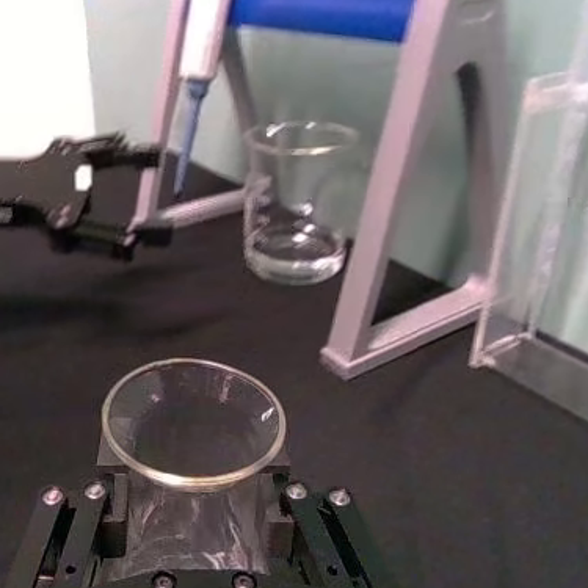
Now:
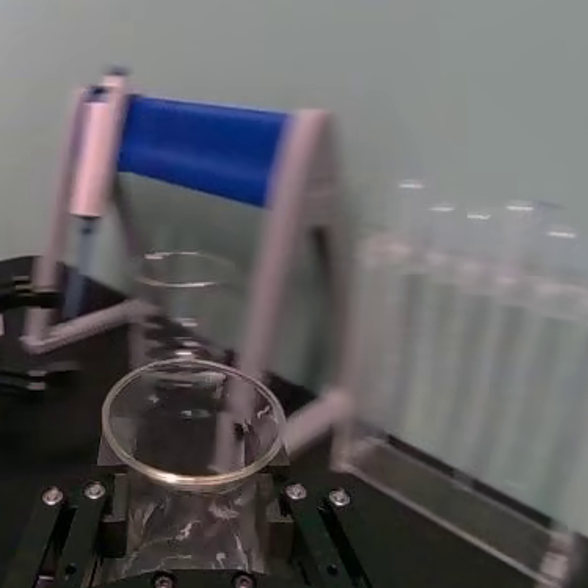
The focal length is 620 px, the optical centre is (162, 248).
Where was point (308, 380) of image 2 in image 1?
[442, 271]
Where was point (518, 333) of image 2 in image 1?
out of view
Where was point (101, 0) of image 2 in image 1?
out of view
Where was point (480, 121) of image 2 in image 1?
out of view
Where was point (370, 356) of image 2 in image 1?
[525, 230]
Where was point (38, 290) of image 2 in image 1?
[137, 150]
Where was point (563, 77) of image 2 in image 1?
out of view
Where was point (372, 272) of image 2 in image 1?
[538, 119]
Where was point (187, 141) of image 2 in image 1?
out of view
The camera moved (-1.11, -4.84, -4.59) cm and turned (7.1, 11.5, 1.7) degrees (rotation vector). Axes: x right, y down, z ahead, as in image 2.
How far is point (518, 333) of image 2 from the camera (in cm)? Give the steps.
Match in image 1: out of view, so can't triangulate
Estimated depth: about 40.8 cm
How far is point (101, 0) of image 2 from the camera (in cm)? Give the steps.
Match in image 1: out of view, so can't triangulate
Estimated depth: about 71.0 cm
